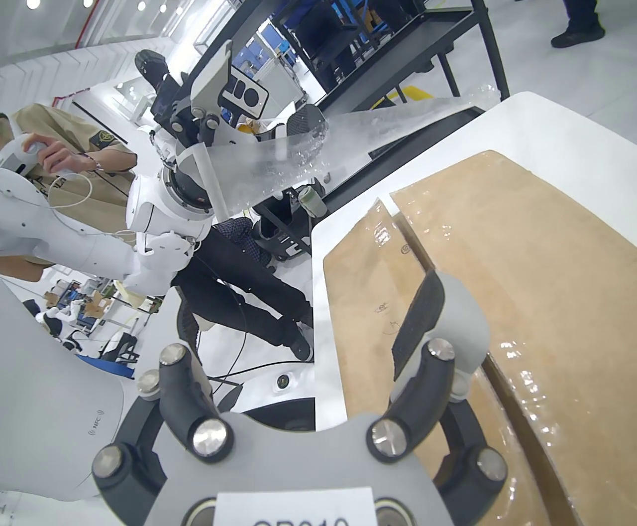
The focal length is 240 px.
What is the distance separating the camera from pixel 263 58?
2766mm

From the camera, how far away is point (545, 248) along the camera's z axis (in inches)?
6.45

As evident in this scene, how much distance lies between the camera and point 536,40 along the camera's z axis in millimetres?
1071

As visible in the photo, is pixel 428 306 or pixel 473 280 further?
pixel 473 280

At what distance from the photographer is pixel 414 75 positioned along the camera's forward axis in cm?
170.1

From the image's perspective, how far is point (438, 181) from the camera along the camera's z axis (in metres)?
0.258

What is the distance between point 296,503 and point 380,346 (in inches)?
6.98

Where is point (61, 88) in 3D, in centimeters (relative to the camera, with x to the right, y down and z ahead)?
(-378.3, -269.2, 319.1)

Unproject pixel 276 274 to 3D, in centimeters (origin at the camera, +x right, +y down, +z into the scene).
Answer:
(-23.7, 7.2, 156.9)

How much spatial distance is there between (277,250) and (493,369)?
1.361m

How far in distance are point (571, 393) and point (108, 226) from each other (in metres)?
0.951

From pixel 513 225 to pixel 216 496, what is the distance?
24.2 cm

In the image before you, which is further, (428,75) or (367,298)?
(428,75)

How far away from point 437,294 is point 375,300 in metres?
0.150

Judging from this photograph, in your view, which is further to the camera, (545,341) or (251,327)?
(251,327)

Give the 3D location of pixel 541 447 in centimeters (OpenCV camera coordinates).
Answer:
(11.6, 9.1, 11.1)

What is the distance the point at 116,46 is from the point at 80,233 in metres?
5.370

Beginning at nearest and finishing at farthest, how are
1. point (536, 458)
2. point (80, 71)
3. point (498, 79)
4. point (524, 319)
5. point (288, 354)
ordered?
point (536, 458) < point (524, 319) < point (498, 79) < point (288, 354) < point (80, 71)

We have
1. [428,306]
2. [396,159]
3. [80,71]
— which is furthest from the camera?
[80,71]

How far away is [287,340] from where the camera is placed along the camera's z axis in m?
1.025

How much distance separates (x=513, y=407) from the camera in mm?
128

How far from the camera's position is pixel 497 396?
13.7 centimetres

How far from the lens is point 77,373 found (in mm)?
366
